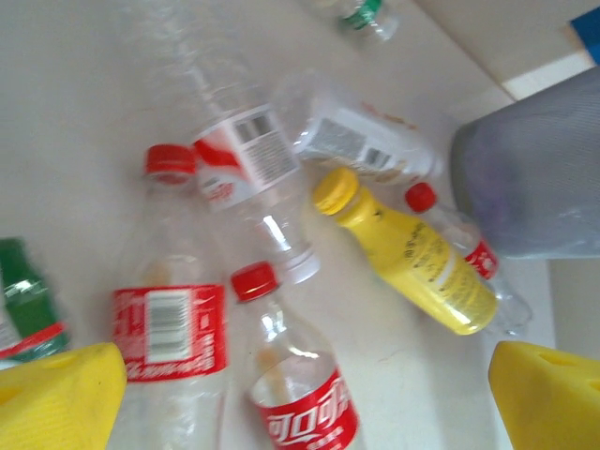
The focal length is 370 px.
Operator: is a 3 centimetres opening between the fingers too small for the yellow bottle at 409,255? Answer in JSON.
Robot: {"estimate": true}
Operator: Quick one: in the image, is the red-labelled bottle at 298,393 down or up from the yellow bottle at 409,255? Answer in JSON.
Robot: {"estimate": "down"}
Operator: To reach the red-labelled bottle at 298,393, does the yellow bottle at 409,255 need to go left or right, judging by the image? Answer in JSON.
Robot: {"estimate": "left"}
